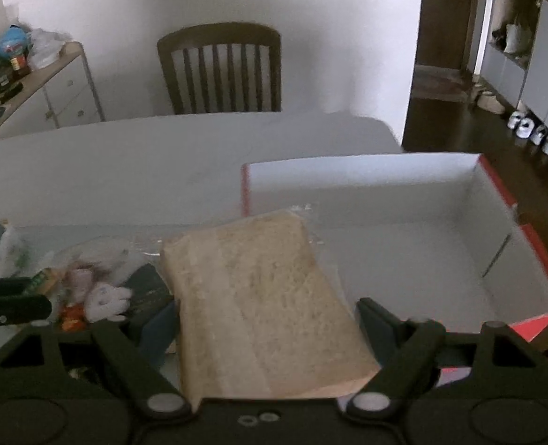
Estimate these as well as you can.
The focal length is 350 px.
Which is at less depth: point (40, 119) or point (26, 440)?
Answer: Point (26, 440), by the look of it.
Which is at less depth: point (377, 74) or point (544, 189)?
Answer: Point (377, 74), by the look of it.
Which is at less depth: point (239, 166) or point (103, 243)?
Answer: Point (103, 243), by the look of it.
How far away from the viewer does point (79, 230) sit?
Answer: I'd say 455mm.
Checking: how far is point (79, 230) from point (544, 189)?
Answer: 2057mm
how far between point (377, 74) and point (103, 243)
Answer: Best guess: 1084mm.
